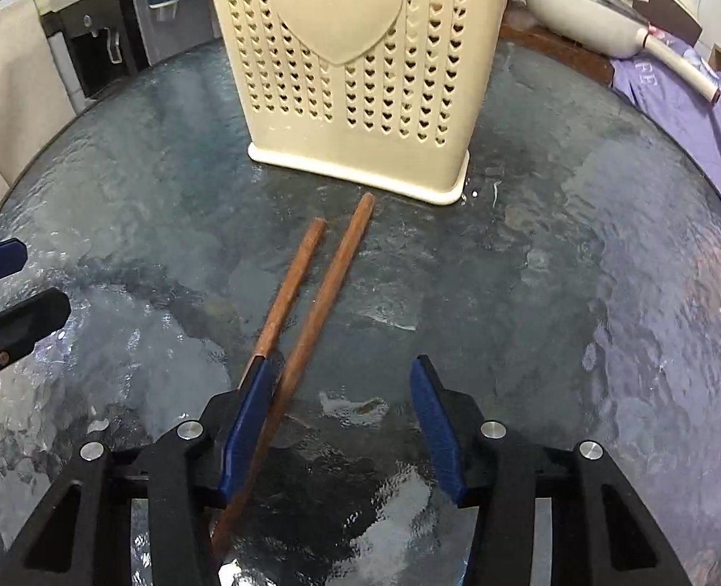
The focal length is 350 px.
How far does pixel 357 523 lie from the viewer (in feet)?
0.335

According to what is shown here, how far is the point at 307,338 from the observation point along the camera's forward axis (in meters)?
0.139

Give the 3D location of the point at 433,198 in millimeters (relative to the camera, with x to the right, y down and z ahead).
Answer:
(39, -50, 179)

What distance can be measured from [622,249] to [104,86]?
1132mm

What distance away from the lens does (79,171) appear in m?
0.208

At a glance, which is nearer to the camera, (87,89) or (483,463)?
(483,463)

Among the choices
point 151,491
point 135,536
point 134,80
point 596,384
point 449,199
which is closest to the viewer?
point 151,491

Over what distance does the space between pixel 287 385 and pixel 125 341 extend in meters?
0.082

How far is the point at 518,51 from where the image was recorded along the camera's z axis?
36.5 cm

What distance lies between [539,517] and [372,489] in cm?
6.9

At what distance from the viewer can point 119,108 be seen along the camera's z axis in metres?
0.265

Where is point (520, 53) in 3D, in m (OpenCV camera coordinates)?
(0.228, -0.323, 0.358)

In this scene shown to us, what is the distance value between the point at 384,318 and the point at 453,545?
0.317ft

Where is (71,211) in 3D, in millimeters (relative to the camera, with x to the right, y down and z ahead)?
(-209, -56, 182)

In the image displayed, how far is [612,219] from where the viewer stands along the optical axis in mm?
185

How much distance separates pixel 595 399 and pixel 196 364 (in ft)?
0.573

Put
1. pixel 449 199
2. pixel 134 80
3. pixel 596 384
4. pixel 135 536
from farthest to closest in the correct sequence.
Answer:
pixel 134 80 → pixel 449 199 → pixel 596 384 → pixel 135 536

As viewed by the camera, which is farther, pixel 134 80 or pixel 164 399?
pixel 134 80

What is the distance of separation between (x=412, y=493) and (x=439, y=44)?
16.9cm

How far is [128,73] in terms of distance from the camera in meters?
0.573

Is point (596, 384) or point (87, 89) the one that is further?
point (87, 89)

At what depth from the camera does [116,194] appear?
0.188 metres

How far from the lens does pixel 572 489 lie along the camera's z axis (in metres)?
0.060
